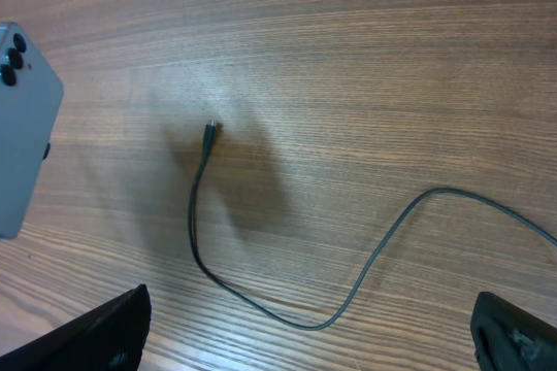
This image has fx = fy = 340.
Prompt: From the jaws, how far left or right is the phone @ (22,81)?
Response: left 0.213 m

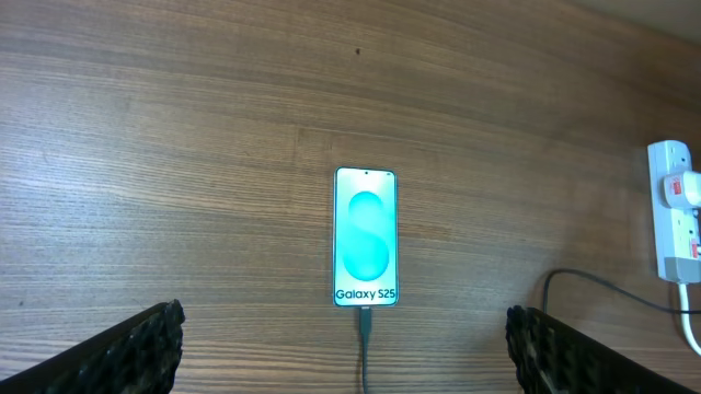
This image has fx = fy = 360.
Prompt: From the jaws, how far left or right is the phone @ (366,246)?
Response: right 0.016 m

